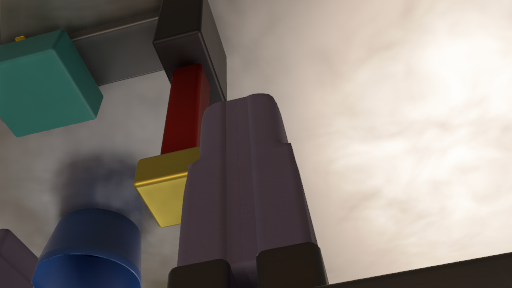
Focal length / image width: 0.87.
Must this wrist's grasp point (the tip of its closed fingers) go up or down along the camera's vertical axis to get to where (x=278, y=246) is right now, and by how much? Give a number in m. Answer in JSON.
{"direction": "down", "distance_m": 0.017}

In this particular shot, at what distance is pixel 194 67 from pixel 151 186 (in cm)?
8.4

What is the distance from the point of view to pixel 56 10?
266 mm

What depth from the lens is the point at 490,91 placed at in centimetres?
32.5

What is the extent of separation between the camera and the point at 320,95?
1.045 ft

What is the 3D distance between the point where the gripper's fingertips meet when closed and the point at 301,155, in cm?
22.9

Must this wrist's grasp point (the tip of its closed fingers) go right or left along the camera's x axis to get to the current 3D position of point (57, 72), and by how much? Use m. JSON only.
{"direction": "left", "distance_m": 0.113}

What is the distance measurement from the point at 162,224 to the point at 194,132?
0.04 meters

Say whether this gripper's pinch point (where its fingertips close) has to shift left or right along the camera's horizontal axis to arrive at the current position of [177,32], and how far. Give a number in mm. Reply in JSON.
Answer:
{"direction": "left", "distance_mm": 39}

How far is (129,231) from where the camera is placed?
1.260 ft

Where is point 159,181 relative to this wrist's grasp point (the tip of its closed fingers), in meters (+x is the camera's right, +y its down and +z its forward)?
(-0.035, 0.013, 0.033)

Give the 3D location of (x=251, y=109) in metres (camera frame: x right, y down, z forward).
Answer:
(-0.001, -0.009, 0.112)

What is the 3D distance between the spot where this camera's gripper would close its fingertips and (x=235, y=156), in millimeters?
30

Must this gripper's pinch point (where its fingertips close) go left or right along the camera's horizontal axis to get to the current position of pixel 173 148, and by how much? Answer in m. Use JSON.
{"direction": "left", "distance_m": 0.033}

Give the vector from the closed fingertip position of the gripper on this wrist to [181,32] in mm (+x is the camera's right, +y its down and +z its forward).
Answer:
(-37, -57, 92)

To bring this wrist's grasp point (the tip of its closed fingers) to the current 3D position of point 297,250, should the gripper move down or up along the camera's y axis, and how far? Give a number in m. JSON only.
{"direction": "down", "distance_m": 0.017}

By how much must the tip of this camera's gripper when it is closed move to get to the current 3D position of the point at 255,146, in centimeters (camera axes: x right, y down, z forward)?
(0.1, -0.1, -3.0)

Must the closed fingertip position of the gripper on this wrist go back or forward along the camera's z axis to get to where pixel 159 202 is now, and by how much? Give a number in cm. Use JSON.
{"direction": "forward", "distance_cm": 4.0}

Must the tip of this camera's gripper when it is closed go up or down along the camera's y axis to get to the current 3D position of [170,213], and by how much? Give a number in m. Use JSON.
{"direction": "down", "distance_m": 0.026}

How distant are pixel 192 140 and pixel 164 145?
0.041ft
